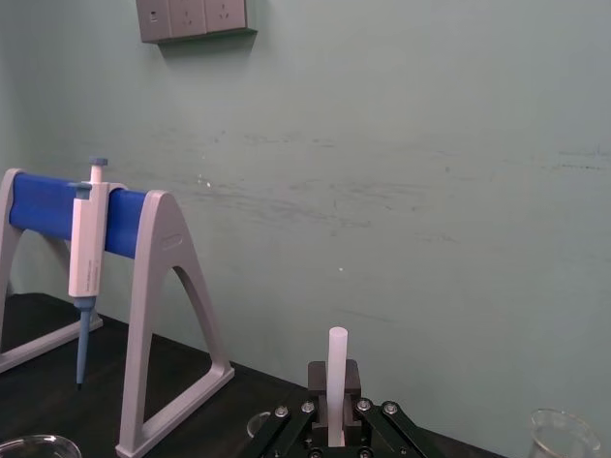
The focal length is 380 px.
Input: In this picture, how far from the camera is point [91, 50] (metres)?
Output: About 0.893 metres.
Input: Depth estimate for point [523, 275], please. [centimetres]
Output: About 57.9 centimetres.
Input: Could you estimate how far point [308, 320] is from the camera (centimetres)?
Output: About 79.9 centimetres.
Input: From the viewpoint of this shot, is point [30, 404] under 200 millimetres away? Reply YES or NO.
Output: NO.
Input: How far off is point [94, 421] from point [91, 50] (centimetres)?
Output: About 82.3 centimetres.
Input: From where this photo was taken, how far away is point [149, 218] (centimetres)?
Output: About 37.3 centimetres.
